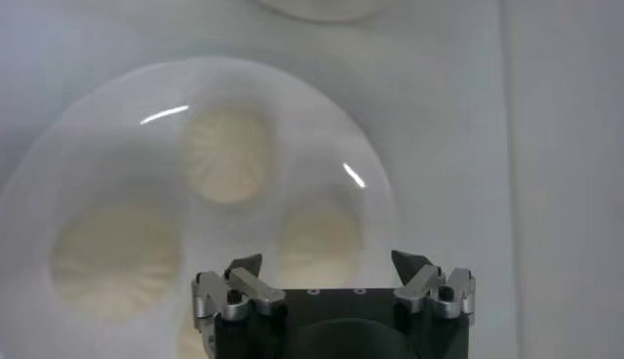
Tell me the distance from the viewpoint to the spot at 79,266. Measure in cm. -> 23.1 cm
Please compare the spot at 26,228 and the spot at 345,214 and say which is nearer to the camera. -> The spot at 26,228
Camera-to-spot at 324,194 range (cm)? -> 30.9 cm
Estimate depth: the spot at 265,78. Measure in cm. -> 28.3 cm
